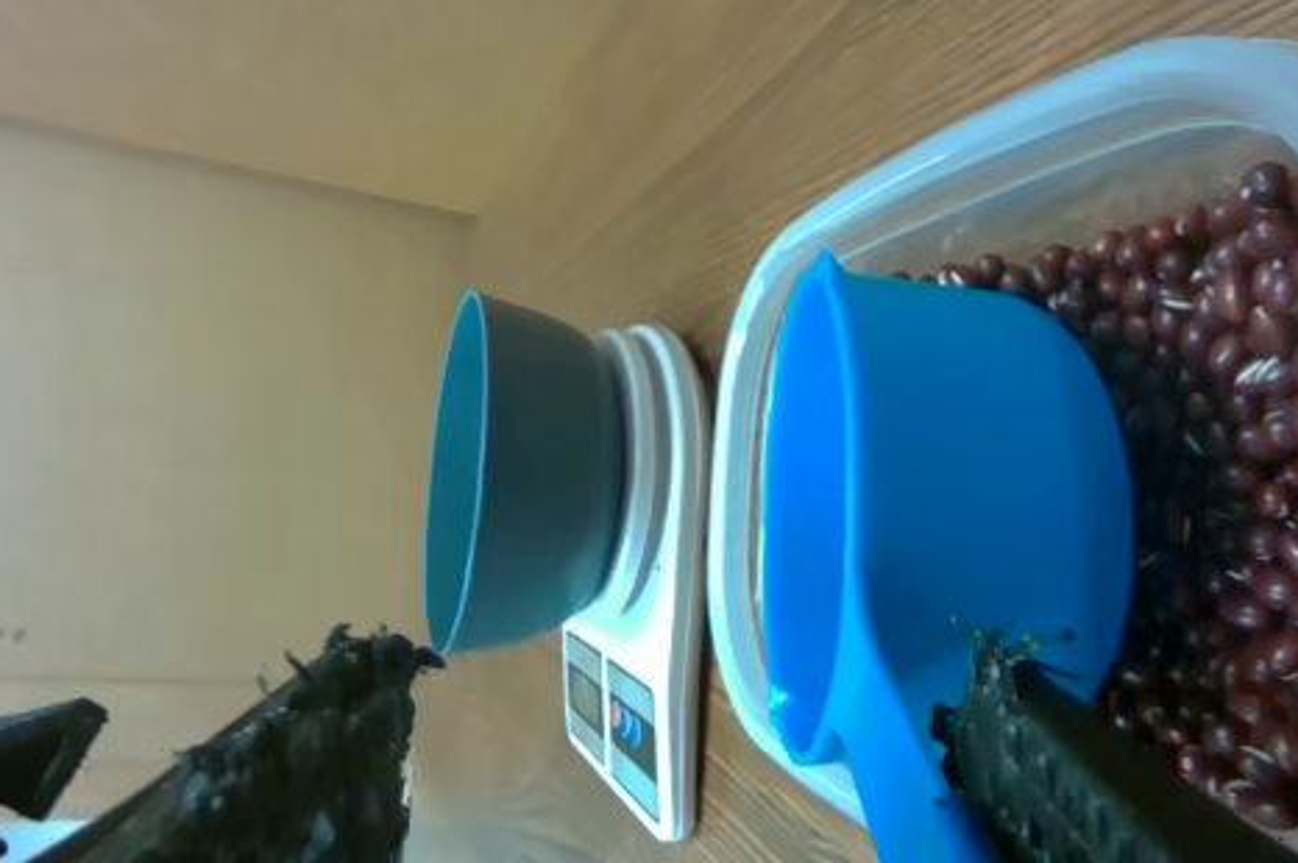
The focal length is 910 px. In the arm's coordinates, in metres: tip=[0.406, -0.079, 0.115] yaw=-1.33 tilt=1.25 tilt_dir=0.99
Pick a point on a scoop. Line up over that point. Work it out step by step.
Scoop: pixel (926, 502)
Going straight down, the gripper lands at: (1248, 688)
Offset right in the image ≈ -0.007 m
Offset up in the image ≈ 0.024 m
Image right, in the arm's axes = (cos(yaw), sin(yaw)) = (cos(-1.33), sin(-1.33)) = (0.238, -0.971)
Image up, in the arm's axes = (-sin(yaw), cos(yaw)) = (0.971, 0.238)
Move = offset right × image right + offset up × image up = -0.007 × (0.238, -0.971) + 0.024 × (0.971, 0.238) = (0.022, 0.013) m
Target = tip + move = (0.406, -0.079) + (0.022, 0.013) = (0.428, -0.066) m
Length of the move = √(0.022² + 0.013²) = 0.026 m
Lined up before moving (within 0.02 m)? 0.026 ≥ 0.02, so no
